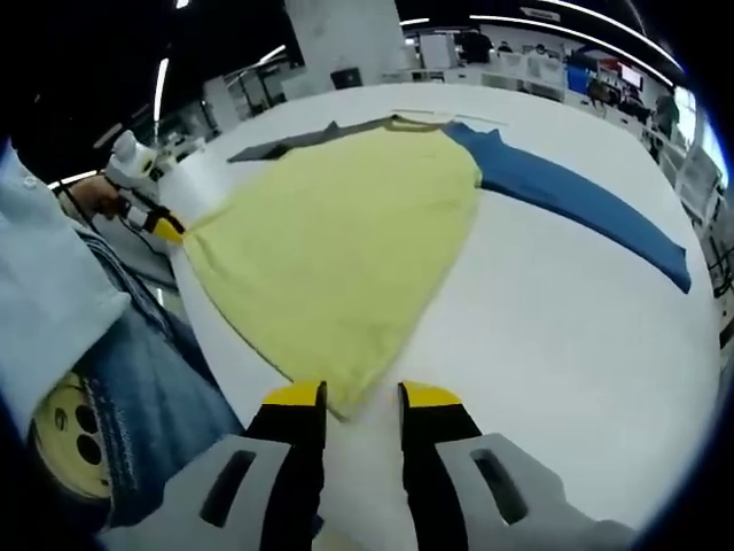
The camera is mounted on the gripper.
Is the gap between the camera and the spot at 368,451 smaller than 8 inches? yep
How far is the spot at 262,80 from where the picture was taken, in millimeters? about 4368 millimeters
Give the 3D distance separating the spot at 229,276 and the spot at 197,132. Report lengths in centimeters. about 683.0 centimeters
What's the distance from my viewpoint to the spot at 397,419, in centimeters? about 10.1 centimeters
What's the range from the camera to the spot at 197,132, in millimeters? about 4308 millimeters
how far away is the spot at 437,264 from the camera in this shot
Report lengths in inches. about 6.0 inches
